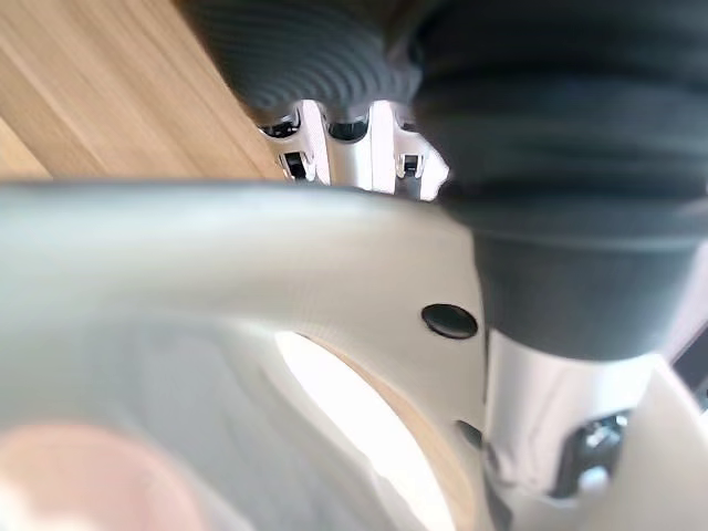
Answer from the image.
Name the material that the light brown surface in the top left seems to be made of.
Wood, or a wood-look material
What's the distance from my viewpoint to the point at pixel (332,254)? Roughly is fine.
It's roughly 83 millimetres from the lens.
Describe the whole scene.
This is a blurry close-up with a large pale curved surface across the left and middle, and a thick black and silver pole on the right. Behind them are more silver and black parts and a light brown surface with a wood grain. A soft pinkish blur fills the bottom left corner.
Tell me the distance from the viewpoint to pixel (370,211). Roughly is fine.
Maybe 72 millimetres.
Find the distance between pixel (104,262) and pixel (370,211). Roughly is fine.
Roughly 75 millimetres in a straight line.
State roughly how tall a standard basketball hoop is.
A standard basketball hoop's rim is about 3.05 metres (10 feet) above the floor.
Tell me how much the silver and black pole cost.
The photo can't show what the pole cost, so I can't tell.
